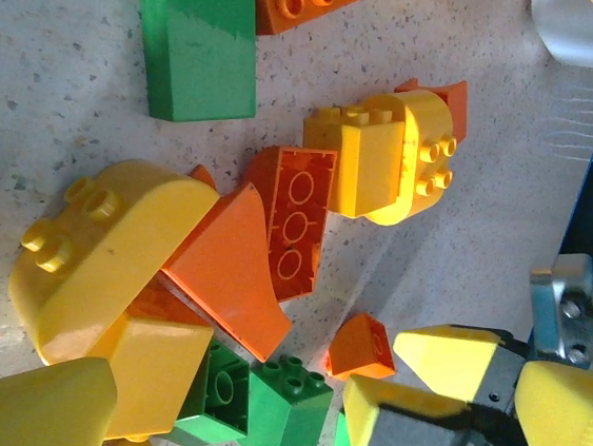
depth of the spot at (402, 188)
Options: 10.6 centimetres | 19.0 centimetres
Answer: 19.0 centimetres
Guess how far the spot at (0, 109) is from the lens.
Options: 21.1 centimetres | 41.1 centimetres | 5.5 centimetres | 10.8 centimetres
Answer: 10.8 centimetres
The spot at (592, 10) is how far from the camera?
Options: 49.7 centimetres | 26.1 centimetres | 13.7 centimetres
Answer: 26.1 centimetres
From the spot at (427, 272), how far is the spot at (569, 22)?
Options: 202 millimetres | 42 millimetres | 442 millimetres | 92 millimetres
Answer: 202 millimetres
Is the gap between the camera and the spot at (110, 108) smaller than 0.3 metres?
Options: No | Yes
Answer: Yes
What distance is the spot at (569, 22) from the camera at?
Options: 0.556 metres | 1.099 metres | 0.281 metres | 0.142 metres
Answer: 0.281 metres
